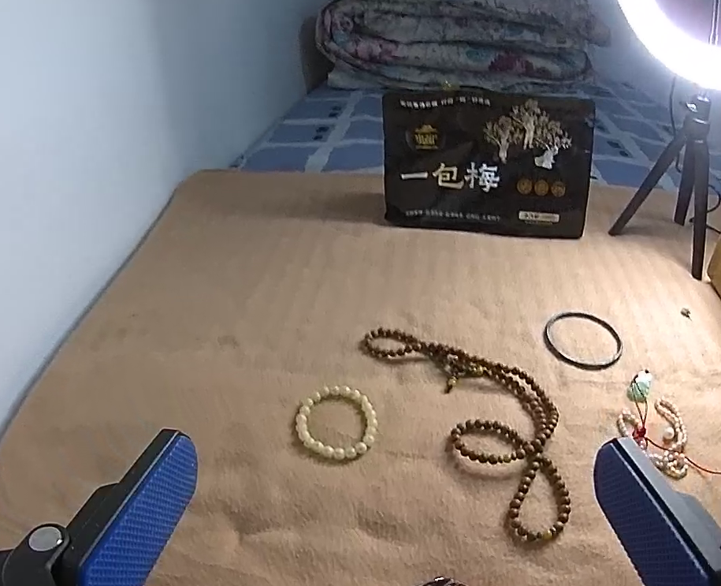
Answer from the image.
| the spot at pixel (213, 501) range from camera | 28.7 cm |
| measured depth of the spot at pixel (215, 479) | 30.1 cm |
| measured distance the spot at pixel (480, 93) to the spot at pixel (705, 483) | 43.0 cm |
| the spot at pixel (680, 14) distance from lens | 36.1 cm |
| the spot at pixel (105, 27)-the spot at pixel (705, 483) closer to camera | the spot at pixel (705, 483) |
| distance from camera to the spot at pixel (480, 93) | 48.2 cm |
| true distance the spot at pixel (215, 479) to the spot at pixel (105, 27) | 48.0 cm |
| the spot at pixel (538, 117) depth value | 48.3 cm |
